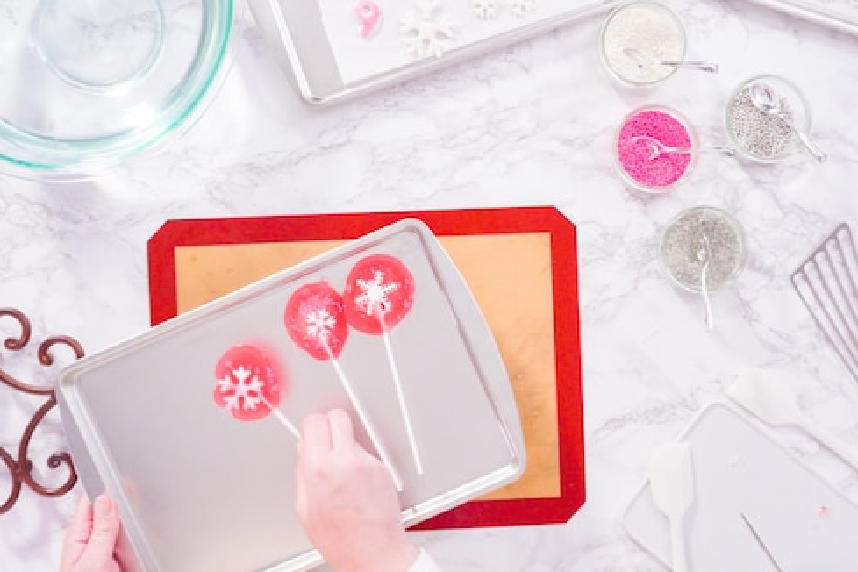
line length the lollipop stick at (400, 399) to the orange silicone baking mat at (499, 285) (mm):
119
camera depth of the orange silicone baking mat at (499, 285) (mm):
1074
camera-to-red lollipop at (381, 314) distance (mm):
1004
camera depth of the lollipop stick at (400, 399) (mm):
1009
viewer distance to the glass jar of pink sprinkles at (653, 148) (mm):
1065
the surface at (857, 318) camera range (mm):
1095
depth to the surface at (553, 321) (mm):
1078
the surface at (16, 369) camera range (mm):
1055
